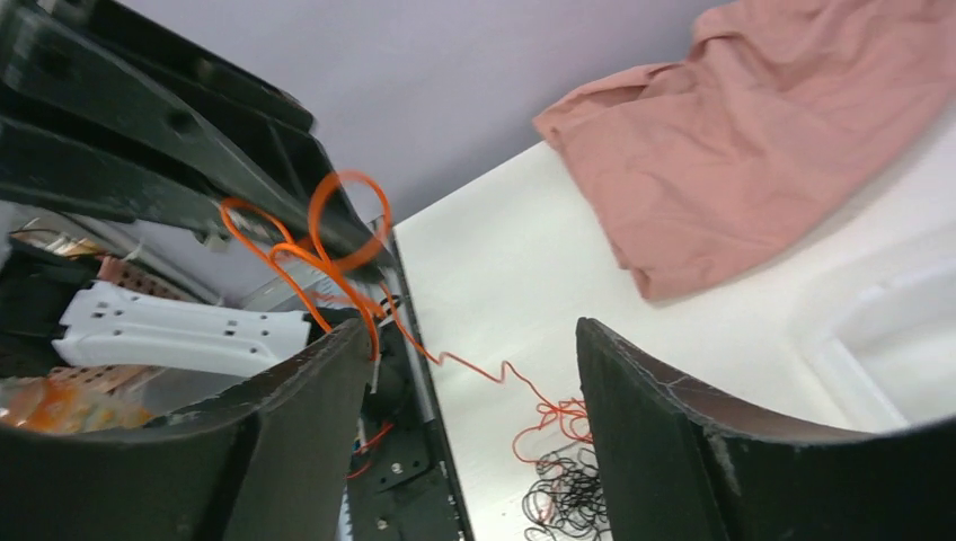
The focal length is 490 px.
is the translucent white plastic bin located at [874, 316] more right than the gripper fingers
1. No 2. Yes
2. Yes
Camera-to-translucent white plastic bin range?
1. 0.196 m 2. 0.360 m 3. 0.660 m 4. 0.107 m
2. 0.360 m
